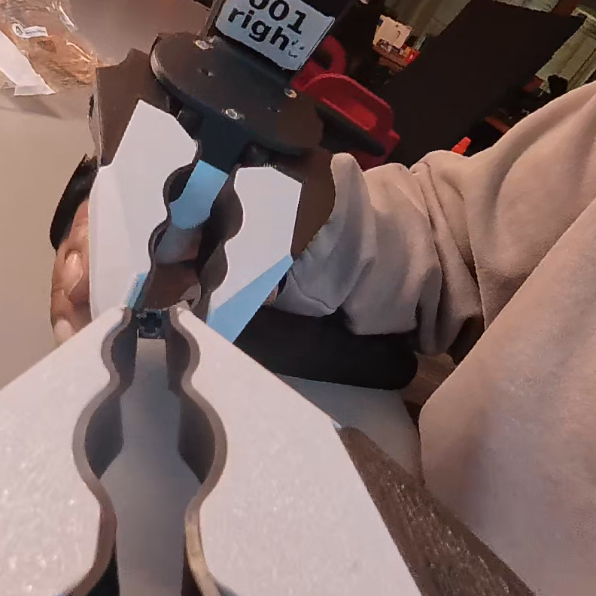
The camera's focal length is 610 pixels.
depth of point (425, 391): 47.6 cm
point (3, 48) distance to camera: 52.0 cm
depth order point (173, 592) vs point (521, 554) - farther: point (521, 554)
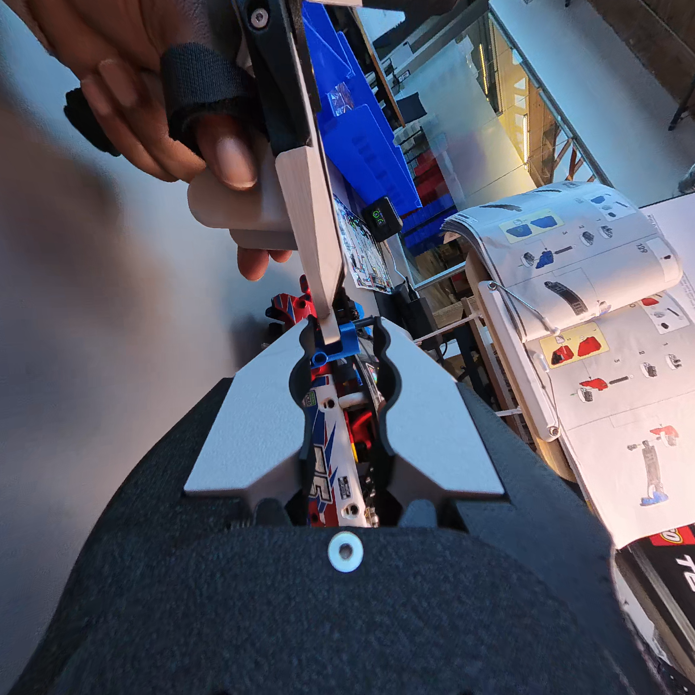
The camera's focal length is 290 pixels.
depth of point (342, 97): 57.0 cm
point (95, 211) distance to camera: 15.4 cm
depth order point (138, 328) vs point (468, 129) - farther: point (468, 129)
